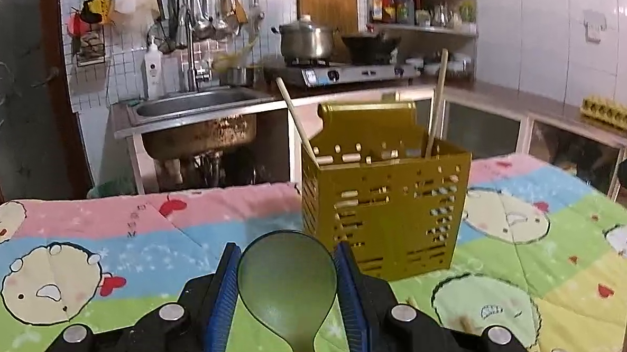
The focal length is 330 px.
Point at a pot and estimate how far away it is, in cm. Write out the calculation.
Pixel: (304, 39)
Edges: (280, 39), (333, 36)
Apparent size = sqrt((333 - 280)^2 + (39 - 36)^2) = 53 px
True size: about 23.1 cm
Distance = focal length * true size / apparent size = 330 * 23.1 / 53 = 143.8 cm
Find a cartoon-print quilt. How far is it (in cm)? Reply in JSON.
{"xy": [38, 295], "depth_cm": 25.8}
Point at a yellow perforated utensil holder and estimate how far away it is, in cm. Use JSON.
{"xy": [384, 205], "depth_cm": 27.0}
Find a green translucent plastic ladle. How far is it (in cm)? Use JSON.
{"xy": [288, 289], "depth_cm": 11.0}
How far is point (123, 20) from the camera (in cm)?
112.9
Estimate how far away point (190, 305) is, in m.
0.082
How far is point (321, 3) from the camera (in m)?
1.681
